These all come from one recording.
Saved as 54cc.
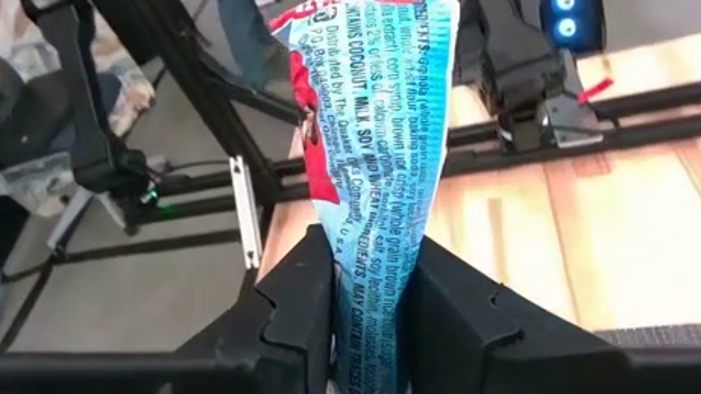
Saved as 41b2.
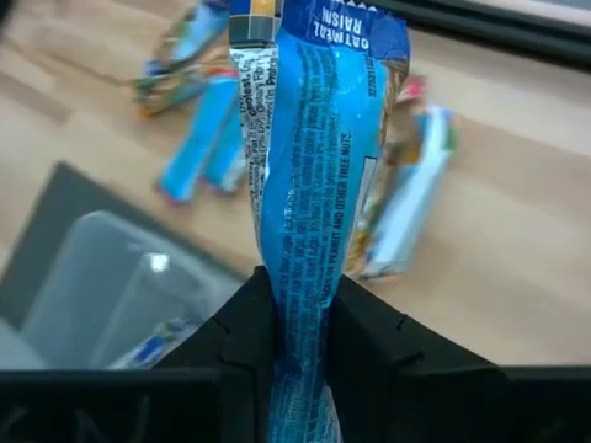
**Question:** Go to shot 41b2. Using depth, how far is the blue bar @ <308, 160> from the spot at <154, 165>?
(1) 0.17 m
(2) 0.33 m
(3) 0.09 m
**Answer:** (2)

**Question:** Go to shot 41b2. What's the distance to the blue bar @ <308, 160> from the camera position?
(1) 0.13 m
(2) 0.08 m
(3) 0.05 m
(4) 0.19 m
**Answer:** (2)

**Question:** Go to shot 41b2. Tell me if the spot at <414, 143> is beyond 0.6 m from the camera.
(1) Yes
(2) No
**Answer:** (2)

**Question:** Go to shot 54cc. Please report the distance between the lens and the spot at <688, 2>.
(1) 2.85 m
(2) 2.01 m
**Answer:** (2)

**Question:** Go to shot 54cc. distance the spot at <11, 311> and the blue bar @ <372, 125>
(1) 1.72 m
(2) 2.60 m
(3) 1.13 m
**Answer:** (2)

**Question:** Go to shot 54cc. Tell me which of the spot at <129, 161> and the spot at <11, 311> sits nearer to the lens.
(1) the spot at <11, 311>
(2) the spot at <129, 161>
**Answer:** (2)

